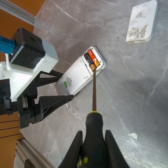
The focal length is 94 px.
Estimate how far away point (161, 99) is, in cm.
12.2
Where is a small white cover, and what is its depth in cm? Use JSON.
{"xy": [142, 21], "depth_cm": 14.2}
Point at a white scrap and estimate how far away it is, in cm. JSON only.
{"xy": [133, 135], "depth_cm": 13.9}
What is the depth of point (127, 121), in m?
0.147
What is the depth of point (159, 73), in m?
0.127
